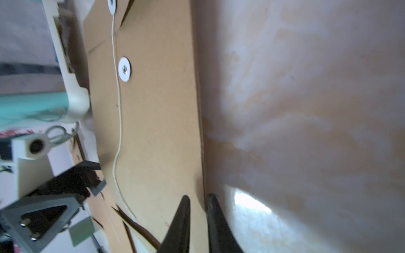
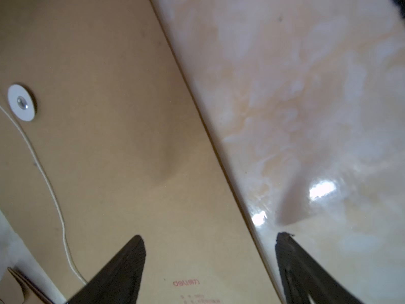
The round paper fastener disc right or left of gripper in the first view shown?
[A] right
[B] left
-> B
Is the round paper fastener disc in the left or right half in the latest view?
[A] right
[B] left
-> B
